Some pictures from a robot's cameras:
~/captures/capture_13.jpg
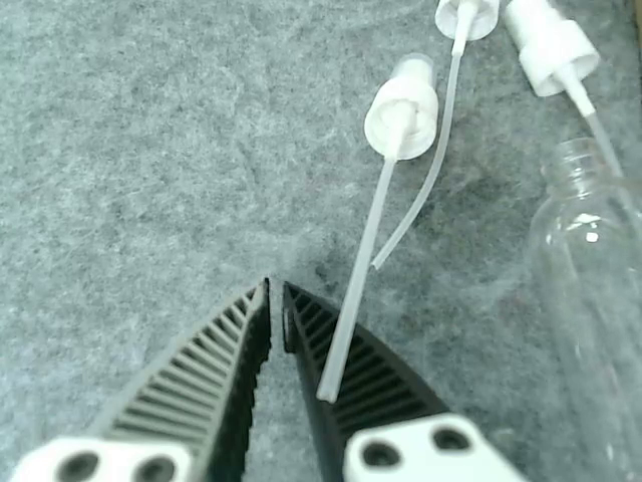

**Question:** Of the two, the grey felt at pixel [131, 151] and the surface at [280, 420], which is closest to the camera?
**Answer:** The surface at [280, 420]

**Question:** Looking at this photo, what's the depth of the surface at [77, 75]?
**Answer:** 16.6 centimeters

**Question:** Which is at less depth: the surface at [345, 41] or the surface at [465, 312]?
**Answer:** The surface at [465, 312]

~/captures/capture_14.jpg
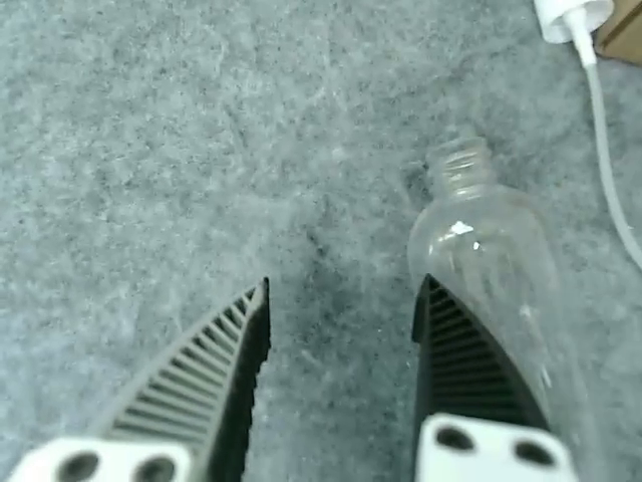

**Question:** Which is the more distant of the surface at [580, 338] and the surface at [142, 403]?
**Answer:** The surface at [580, 338]

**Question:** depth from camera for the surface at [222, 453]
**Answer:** 8.4 centimeters

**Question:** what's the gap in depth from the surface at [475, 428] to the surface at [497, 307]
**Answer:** 7.6 centimeters

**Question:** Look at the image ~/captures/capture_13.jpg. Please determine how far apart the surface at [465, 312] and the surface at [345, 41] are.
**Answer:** 10.7 centimeters

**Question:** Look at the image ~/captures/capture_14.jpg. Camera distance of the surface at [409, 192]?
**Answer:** 18.0 centimeters

